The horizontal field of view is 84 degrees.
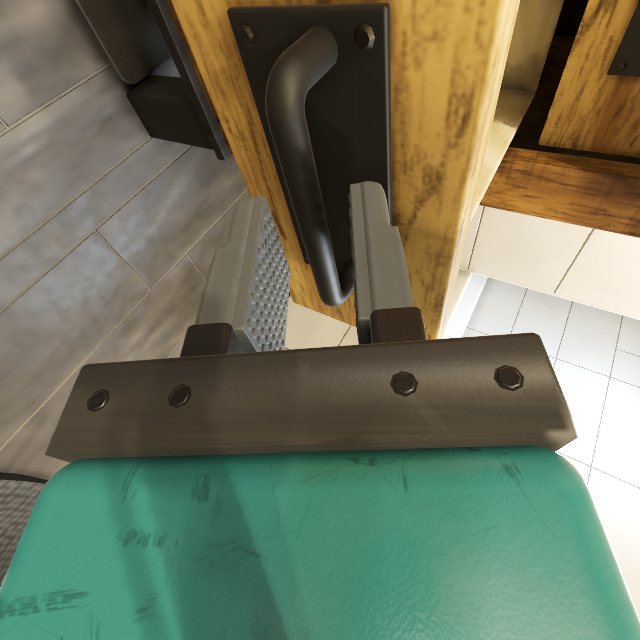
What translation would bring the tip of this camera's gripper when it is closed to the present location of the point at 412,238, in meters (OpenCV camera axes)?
(0.039, -0.002, 0.015)

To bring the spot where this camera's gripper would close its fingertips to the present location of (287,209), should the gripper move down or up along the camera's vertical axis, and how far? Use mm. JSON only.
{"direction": "up", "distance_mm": 22}

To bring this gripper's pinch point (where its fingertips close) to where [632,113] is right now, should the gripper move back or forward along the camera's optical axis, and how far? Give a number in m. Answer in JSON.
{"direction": "forward", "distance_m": 0.126}

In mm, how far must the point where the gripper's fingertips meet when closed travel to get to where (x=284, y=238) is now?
68

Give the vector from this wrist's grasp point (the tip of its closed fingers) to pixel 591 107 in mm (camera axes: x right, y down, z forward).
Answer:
(205, -128, 136)

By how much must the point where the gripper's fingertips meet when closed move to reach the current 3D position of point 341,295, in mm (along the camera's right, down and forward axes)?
(11, 20, 33)

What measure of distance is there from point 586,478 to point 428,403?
165.3 centimetres

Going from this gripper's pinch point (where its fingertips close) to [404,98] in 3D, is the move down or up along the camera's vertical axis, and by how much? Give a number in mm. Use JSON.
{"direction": "up", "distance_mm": 32}

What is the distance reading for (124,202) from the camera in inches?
21.81

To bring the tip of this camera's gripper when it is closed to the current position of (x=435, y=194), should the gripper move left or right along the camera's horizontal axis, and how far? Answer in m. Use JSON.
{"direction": "right", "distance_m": 0.041}

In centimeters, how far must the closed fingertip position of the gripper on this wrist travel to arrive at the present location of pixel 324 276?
2.1

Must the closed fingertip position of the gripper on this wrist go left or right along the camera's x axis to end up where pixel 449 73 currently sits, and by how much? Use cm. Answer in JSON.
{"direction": "right", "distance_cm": 3.5}

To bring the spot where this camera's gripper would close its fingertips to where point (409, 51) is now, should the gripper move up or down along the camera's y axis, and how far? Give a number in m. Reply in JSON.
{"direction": "up", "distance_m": 0.038}

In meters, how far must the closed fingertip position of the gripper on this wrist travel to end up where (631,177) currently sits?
0.288

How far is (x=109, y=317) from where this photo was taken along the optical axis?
59.9 centimetres

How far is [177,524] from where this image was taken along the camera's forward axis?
0.181 ft

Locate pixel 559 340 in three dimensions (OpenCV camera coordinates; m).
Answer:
(1.081, 0.093, 1.583)

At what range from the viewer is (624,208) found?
0.938 feet

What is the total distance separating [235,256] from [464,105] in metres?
0.074

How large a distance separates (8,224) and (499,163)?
0.557 meters
